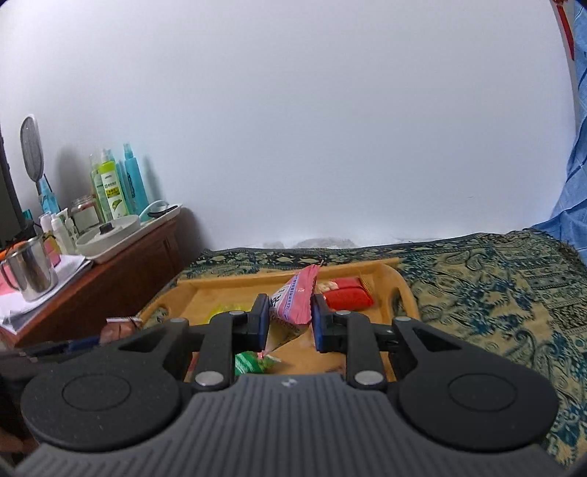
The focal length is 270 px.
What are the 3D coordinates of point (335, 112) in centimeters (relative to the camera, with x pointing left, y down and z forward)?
(-8.8, -24.1, 50.1)

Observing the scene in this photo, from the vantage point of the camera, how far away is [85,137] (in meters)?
0.683

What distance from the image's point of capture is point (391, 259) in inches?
15.13

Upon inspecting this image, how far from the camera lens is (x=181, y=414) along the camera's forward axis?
0.147 feet

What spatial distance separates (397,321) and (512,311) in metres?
0.294

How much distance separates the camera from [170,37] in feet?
1.656

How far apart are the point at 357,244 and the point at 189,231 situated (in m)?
0.436

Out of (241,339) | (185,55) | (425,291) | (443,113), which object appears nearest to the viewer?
(241,339)

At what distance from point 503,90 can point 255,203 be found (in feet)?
2.027

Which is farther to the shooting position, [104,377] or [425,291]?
[425,291]

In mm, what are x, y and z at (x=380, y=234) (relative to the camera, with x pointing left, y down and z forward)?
(-196, 2, 572)

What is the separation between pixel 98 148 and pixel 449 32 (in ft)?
3.258

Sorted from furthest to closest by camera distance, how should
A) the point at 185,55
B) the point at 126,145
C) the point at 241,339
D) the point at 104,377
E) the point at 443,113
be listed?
the point at 126,145
the point at 185,55
the point at 443,113
the point at 241,339
the point at 104,377

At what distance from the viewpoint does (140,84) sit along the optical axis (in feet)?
1.874

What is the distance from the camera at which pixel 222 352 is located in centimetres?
6.8

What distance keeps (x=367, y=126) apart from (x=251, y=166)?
0.858ft

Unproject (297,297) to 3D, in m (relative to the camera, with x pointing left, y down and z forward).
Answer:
(-0.003, 0.030, 0.128)

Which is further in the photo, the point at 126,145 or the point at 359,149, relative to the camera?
the point at 126,145

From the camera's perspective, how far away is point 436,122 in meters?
0.453

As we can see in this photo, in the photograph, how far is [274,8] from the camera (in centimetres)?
43.3

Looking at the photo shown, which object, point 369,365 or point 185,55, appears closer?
point 369,365

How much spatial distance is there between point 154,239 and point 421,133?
1.950 feet

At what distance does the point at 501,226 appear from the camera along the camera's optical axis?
1.586 ft
